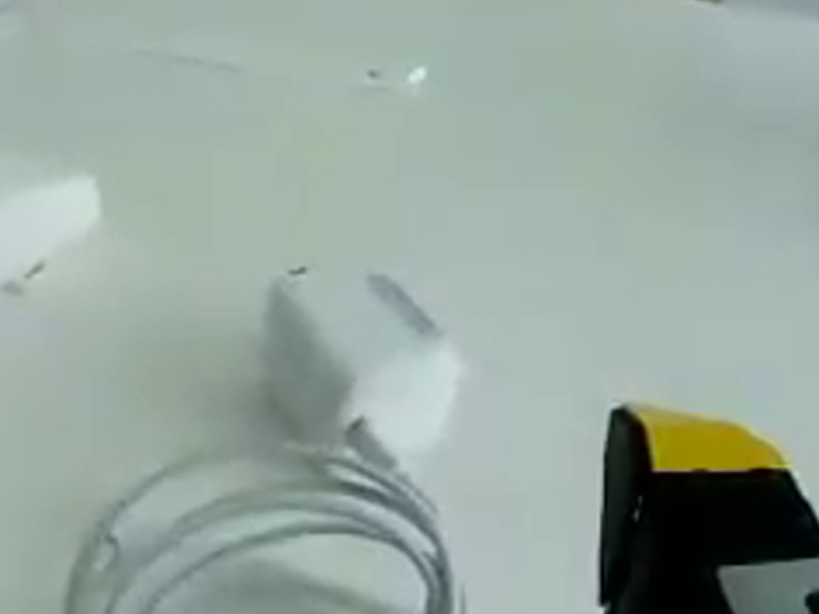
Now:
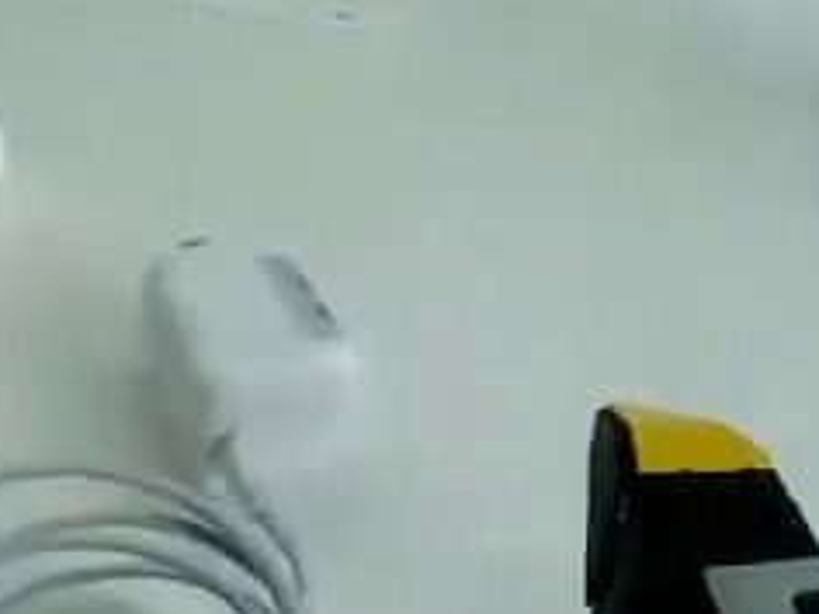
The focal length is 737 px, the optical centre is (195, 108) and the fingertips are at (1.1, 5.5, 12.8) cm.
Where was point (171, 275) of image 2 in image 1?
[291, 294]
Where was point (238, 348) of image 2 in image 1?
[361, 347]
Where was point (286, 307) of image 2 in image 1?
[395, 312]
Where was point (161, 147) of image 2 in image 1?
[236, 195]
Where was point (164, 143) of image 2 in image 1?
[239, 191]
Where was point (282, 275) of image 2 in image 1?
[385, 289]
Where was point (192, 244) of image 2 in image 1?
[300, 271]
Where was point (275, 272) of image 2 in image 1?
[380, 287]
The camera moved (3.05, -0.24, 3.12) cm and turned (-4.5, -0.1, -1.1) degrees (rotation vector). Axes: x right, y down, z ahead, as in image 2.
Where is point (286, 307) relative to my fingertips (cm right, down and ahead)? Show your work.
Match in image 1: (395, 312)
Lens distortion: too large to triangulate
Depth ≈ 14.7 cm
Right of the camera ≈ 1.9 cm
Down from the camera ≈ 4.1 cm
Offset = (right, down, depth) − fingertips = (1.9, 4.1, 14.7) − (1.1, 5.5, 12.8) = (0.8, -1.4, 1.9) cm
Would closing now pinch that exact spot? no
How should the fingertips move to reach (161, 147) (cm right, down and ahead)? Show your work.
Match in image 1: (236, 195)
Lens distortion: small
With the camera's turn undone = (236, 195) rotated by (4.5, 0.1, 1.1) degrees = (236, 138)
Shift in x = 236 − 161 = 75 px
Pixels from centre = 236 − 195 = 41 px
Depth = (focal length × move right − pixels from centre × move ahead) ÷ shift = (737 × 3.05 − 41 × 3.12) ÷ 75 = (2247.85 − 127.92) ÷ 75 = 2119.93 ÷ 75 = 28.3 cm
Right of the camera = (x − centre x) × depth ÷ focal length = (161 − 195) × 28.3 ÷ 737 = -1.3 cm
Down from the camera = (y − centre y) × depth ÷ focal length = (147 − 108) × 28.3 ÷ 737 = 1.5 cm
Offset = (right, down, depth) − fingertips = (-1.3, 1.5, 28.3) − (1.1, 5.5, 12.8) = (-2.4, -4.0, 15.5) cm
Would closing now pinch that exact spot? no
